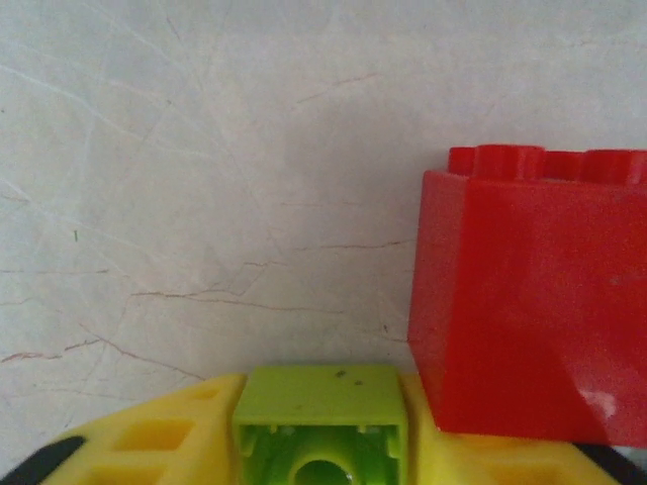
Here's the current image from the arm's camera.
depth from camera for the point at 47,461
Report lengths in centimetres. Use a full sentence. -> The depth of the point at 47,461 is 5.7 cm.
Could you estimate how far the lime green lego at 320,388 is from the camera? Report lengths in centimetres. Use a full sentence. -> The lime green lego at 320,388 appears at a camera distance of 8.0 cm.
Report the depth value at the red lego at 526,314. Report lengths in centimetres. Use a full sentence. -> Looking through the camera, the red lego at 526,314 is about 5.5 cm away.
Tell me the distance from the camera to the point at 574,228. Report lengths in centimetres. Use a full sentence. -> From the viewpoint of this photo, the point at 574,228 is 5.2 cm away.
Which has more distance from the camera: the point at 184,446 or the point at 169,300? Use a full sentence. -> As for the point at 169,300 and the point at 184,446, the farther away is the point at 169,300.
If you measured from the camera, how much farther would the point at 36,313 be than the point at 568,56? Report lengths in centimetres. Use a full sentence. -> Depth-wise, the point at 36,313 exceeds the point at 568,56 by 2.0 cm.
